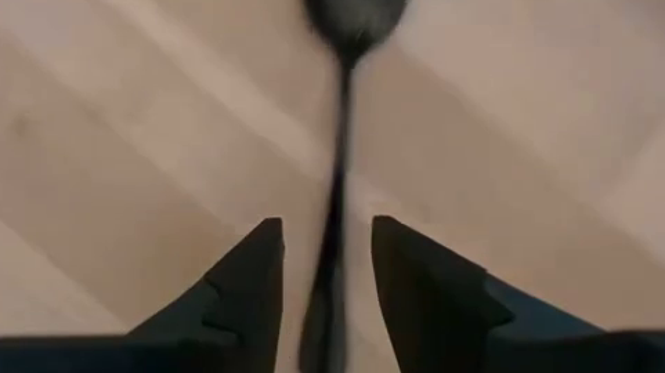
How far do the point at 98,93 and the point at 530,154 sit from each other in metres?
0.172

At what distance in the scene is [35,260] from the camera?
6.17 inches

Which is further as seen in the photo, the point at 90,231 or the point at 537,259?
the point at 537,259

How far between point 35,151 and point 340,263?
0.123m

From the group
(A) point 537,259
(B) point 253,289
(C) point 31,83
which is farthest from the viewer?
(A) point 537,259

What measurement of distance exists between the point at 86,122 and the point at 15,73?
3.2 centimetres

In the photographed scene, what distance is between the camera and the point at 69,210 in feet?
0.521

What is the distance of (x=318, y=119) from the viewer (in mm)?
175

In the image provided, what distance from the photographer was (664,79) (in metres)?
0.200

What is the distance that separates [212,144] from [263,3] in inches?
2.32

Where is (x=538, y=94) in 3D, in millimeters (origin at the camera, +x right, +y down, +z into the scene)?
(84, -38, 191)

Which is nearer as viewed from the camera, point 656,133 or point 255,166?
point 255,166

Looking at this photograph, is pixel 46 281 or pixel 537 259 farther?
pixel 537 259

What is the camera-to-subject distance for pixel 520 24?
7.46 inches

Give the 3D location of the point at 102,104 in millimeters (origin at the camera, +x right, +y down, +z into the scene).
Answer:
(-87, -31, 160)

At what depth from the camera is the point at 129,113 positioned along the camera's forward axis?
16.2 centimetres

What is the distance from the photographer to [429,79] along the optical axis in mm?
183

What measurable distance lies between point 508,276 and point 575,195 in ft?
0.145

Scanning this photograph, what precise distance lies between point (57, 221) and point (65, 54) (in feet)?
0.207

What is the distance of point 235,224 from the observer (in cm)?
16.9

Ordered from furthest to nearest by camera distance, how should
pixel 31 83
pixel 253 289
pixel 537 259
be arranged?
pixel 537 259, pixel 31 83, pixel 253 289

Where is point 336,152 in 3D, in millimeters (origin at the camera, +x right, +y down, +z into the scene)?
(1, -13, 176)

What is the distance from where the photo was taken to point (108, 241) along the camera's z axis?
0.529 ft
